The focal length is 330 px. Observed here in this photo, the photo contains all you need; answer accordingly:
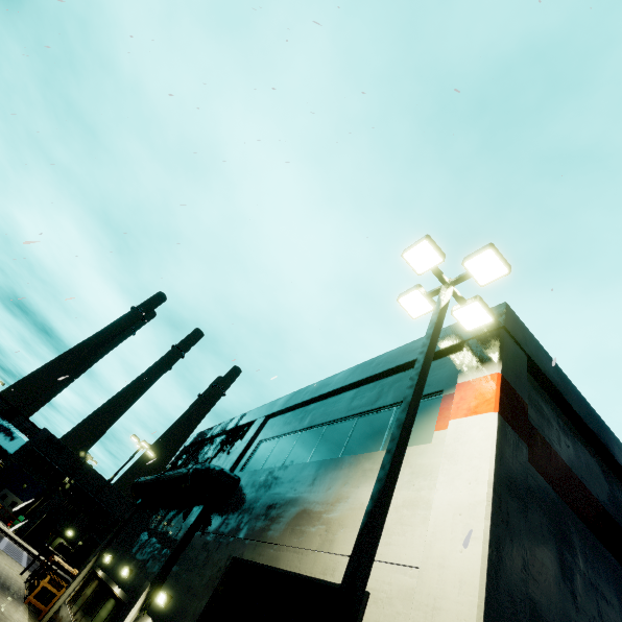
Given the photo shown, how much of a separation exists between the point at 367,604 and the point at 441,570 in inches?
58.3

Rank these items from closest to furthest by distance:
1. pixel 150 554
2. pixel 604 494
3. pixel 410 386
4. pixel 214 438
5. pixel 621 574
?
pixel 410 386
pixel 621 574
pixel 604 494
pixel 150 554
pixel 214 438

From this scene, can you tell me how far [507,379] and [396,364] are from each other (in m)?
3.53

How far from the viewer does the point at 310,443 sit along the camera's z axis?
35.8 feet

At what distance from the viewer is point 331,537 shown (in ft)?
22.2

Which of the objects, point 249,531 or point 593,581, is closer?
point 593,581

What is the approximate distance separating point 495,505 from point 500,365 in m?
2.85

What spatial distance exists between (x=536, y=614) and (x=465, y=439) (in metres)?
2.35

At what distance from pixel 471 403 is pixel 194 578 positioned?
901 centimetres

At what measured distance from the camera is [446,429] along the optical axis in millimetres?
6757

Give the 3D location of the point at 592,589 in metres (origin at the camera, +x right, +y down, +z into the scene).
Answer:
(4.84, 4.81, 5.76)

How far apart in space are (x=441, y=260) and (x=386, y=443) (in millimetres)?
4458

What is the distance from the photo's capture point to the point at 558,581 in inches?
208

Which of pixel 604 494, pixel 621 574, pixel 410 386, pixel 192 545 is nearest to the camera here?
pixel 410 386

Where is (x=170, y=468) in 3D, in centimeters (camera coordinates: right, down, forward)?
(-916, 1035, 2192)

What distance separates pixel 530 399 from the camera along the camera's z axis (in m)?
7.41

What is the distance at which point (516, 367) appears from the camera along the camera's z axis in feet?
23.4

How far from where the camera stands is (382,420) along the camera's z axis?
8.91m

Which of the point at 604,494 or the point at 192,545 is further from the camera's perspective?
the point at 192,545

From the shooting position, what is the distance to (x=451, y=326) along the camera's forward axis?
30.4 ft

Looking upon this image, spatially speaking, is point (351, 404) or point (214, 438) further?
point (214, 438)

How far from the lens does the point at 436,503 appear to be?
5.35 meters

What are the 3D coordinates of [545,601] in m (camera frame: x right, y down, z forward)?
(3.43, 4.27, 4.90)
